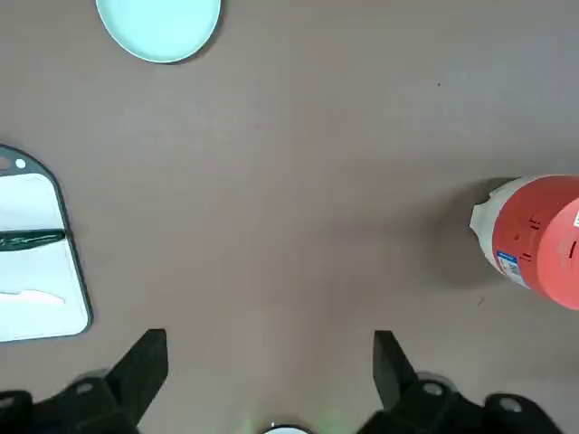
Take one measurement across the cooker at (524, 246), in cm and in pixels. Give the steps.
True span: about 16.8 cm
Endpoints: (524, 177), (524, 286)
Span in pixels = 286 - 177 = 109 px
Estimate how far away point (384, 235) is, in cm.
62.4
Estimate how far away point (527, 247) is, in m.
0.46
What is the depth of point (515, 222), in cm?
49.1
